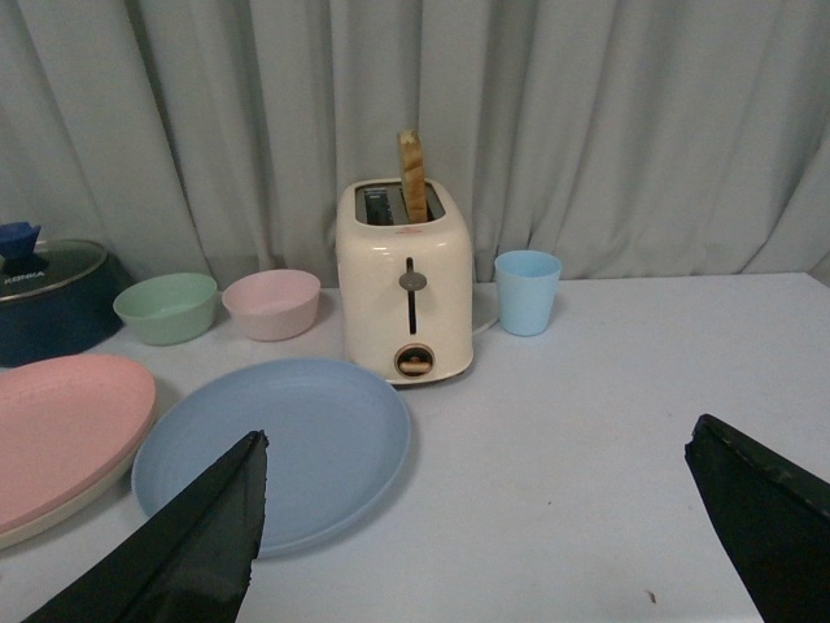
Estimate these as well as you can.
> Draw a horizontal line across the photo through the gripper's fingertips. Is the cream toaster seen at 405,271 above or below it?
above
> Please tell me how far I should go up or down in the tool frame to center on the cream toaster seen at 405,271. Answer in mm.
down: 128 millimetres
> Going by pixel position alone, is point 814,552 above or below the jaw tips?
below
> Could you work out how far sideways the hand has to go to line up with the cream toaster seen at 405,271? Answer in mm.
left: 18 millimetres
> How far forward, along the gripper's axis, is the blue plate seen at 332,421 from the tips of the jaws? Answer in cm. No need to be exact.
roughly 30 centimetres
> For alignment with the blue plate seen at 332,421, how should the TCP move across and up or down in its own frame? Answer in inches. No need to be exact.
left: 3 inches, then down: 10 inches
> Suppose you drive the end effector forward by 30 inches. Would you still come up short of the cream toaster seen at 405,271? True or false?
false
